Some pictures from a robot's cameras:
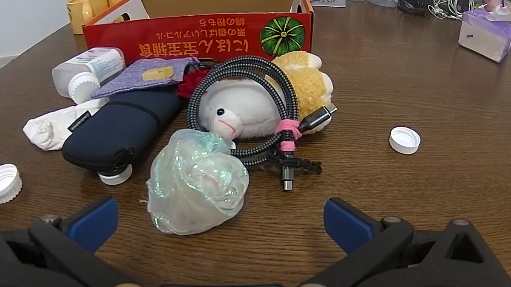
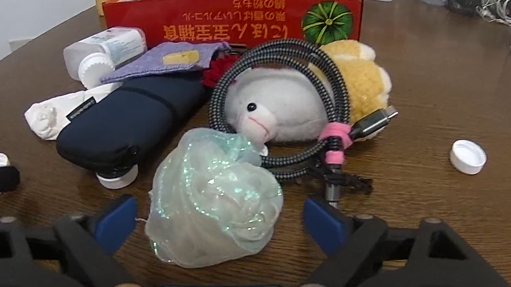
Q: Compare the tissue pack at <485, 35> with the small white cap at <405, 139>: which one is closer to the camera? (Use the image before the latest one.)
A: The small white cap
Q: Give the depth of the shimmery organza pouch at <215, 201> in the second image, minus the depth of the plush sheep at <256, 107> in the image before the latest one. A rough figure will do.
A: -5 inches
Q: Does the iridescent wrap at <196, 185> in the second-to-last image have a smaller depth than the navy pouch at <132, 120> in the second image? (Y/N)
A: Y
